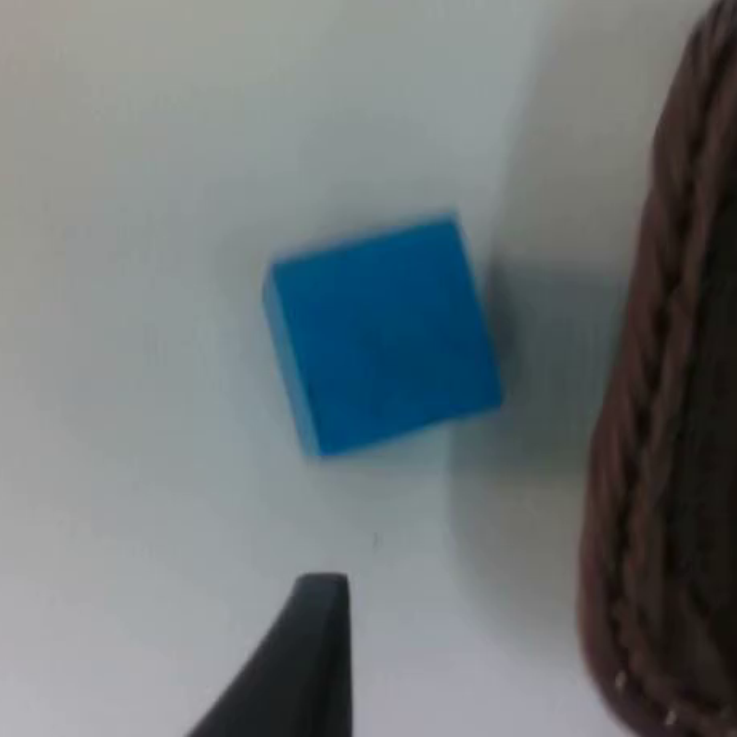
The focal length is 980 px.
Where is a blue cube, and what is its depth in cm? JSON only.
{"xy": [381, 334], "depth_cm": 24.4}
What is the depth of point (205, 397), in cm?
28.4
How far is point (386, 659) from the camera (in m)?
0.29
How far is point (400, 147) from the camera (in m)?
0.30
